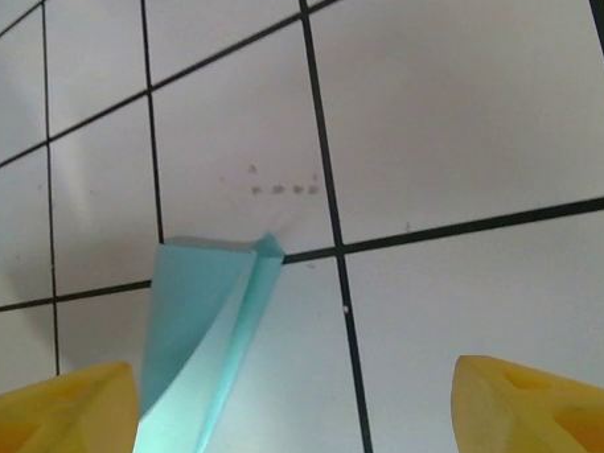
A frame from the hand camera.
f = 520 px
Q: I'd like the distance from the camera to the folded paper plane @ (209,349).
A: 233 millimetres
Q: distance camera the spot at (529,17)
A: 165 millimetres
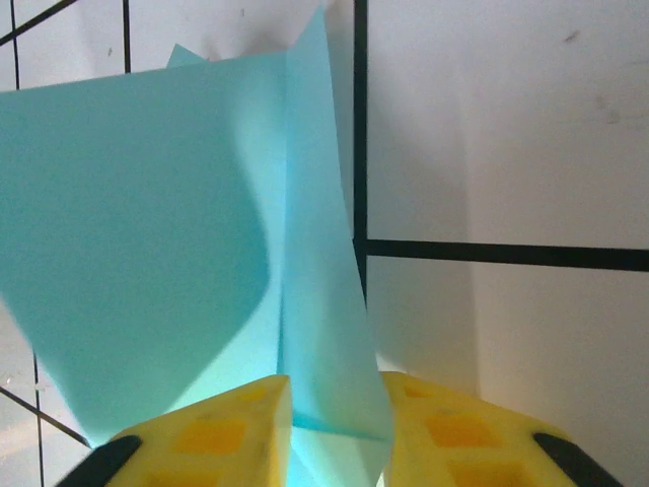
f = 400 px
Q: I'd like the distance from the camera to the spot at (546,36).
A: 76 millimetres
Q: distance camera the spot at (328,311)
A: 101 millimetres
